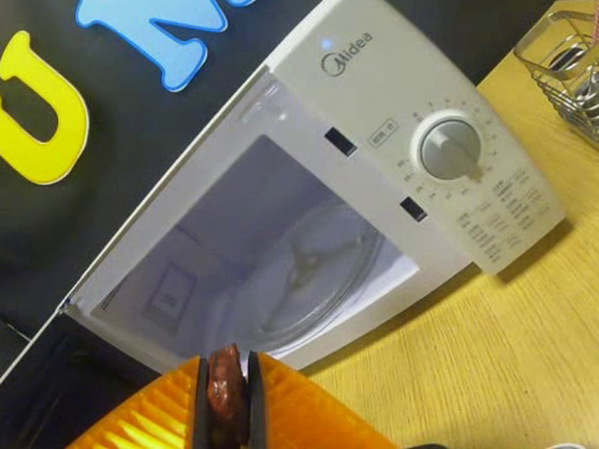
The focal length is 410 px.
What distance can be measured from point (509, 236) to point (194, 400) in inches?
9.80

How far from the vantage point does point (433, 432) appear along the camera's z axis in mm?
243

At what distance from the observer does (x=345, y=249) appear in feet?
1.441

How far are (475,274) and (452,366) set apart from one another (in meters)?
0.091

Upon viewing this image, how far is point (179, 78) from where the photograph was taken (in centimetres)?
63.6

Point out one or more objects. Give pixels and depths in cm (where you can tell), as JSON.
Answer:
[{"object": "microwave", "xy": [403, 106], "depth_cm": 22.0}, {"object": "food", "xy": [227, 385]}]

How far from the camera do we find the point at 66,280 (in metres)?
0.857

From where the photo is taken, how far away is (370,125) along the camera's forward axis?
0.739ft

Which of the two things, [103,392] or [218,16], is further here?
[218,16]

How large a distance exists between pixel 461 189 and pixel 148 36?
2.003 feet

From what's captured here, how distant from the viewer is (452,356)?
28.3cm

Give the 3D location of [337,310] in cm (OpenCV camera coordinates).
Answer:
(3.8, 9.4, 37.9)

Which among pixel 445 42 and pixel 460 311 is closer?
pixel 460 311

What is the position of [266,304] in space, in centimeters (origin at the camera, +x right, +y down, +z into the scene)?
(-3.9, 11.5, 49.8)

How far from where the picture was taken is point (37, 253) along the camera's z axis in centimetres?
82.8

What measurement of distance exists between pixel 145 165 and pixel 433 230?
59.3cm

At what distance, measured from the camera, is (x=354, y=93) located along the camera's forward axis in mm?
215

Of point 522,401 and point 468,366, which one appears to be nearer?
point 522,401
